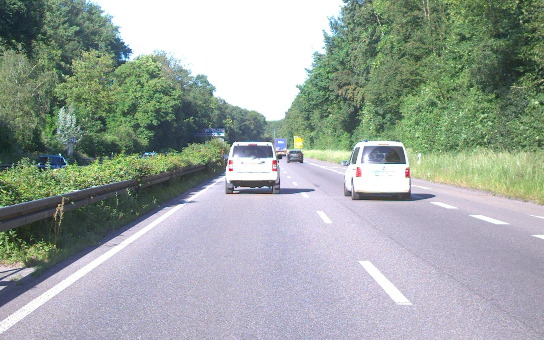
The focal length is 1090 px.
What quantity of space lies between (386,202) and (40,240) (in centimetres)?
1689

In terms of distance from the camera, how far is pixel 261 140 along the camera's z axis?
35567 millimetres

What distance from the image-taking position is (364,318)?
10085 mm

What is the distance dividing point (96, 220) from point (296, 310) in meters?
9.50

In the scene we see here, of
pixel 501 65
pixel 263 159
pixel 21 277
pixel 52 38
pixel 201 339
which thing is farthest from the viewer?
pixel 52 38

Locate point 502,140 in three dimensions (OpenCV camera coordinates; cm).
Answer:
(1063, -138, 5048)

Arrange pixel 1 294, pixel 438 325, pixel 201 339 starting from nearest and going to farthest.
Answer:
1. pixel 201 339
2. pixel 438 325
3. pixel 1 294

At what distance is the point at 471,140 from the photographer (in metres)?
59.8

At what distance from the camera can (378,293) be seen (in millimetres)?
11666

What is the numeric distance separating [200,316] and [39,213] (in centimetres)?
616

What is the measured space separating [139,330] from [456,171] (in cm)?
4162

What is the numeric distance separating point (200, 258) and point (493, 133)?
38.8 metres

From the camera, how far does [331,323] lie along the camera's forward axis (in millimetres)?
9676

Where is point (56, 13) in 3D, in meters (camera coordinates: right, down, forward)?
(-12.77, -9.21, 64.55)

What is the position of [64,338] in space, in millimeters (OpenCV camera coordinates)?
(-1661, 1339, 8744)

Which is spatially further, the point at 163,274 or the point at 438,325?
the point at 163,274

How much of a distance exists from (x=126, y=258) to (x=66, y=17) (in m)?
51.7

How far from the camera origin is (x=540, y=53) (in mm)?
47156

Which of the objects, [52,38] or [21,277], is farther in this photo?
[52,38]

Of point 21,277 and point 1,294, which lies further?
point 21,277

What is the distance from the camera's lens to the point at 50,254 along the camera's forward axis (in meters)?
14.7

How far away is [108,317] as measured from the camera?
9887 millimetres

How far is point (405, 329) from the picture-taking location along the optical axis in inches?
371
